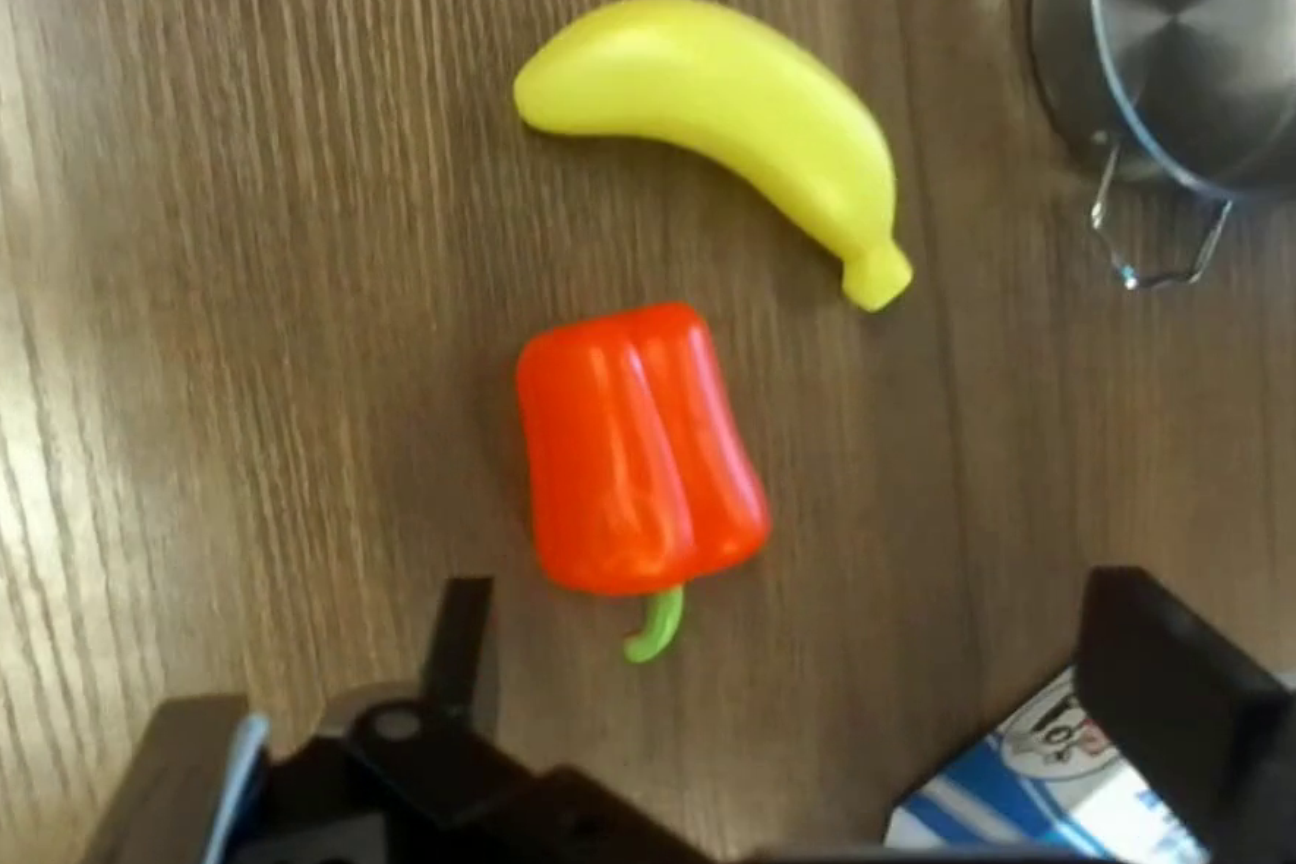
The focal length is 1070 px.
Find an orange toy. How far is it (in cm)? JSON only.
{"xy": [631, 447], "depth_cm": 22.0}
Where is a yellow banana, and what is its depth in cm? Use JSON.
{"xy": [746, 97], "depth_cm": 21.7}
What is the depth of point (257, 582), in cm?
23.6
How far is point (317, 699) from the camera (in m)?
0.244
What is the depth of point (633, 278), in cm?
24.9
